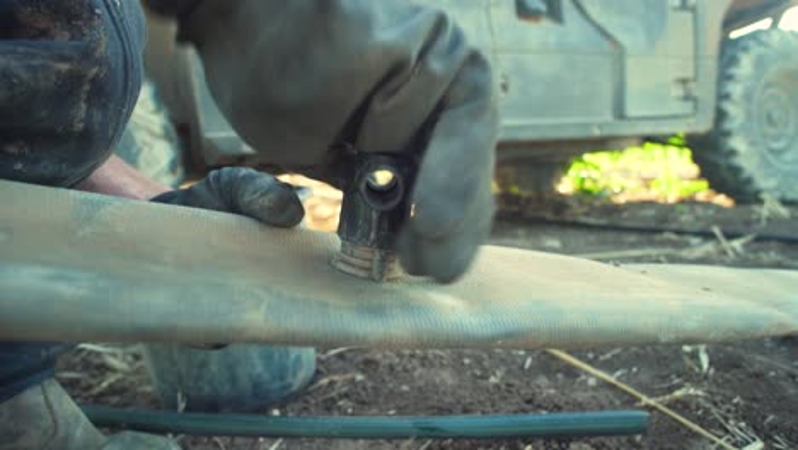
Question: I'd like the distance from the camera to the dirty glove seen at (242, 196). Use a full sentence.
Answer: In this image, the depth of the dirty glove seen at (242, 196) is roughly 1030 mm.

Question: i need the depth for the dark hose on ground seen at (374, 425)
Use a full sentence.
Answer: Judging by eye, the dark hose on ground seen at (374, 425) is 1220 mm from the camera.

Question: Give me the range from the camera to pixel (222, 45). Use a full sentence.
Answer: In camera coordinates, pixel (222, 45) has a depth of 1013 mm.

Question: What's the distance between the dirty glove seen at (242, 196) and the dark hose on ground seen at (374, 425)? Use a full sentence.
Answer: The Euclidean distance from the dirty glove seen at (242, 196) to the dark hose on ground seen at (374, 425) measures 327 mm.

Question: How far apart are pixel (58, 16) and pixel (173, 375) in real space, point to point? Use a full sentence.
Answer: A straight line from pixel (58, 16) to pixel (173, 375) would be 530 mm long.

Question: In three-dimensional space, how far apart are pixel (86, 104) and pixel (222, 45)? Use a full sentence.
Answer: The actual distance between pixel (86, 104) and pixel (222, 45) is close to 130 mm.

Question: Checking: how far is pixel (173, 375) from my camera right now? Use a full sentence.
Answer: The z-distance from the camera to pixel (173, 375) is 1352 mm.

